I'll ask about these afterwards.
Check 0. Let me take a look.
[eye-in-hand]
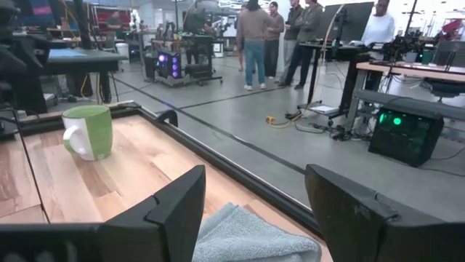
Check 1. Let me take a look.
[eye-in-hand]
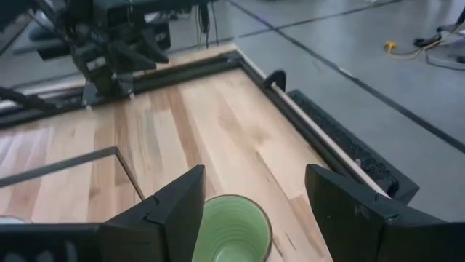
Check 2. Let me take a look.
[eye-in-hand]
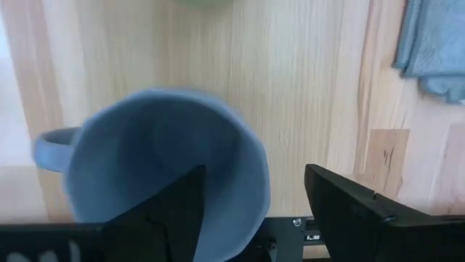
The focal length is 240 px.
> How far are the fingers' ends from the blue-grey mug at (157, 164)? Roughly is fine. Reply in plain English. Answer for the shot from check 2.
Approximately 4 in.
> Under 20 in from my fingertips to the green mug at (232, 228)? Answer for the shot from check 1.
Yes
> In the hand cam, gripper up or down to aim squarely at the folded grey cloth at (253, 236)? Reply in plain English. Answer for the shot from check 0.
Down, toward the folded grey cloth at (253, 236).
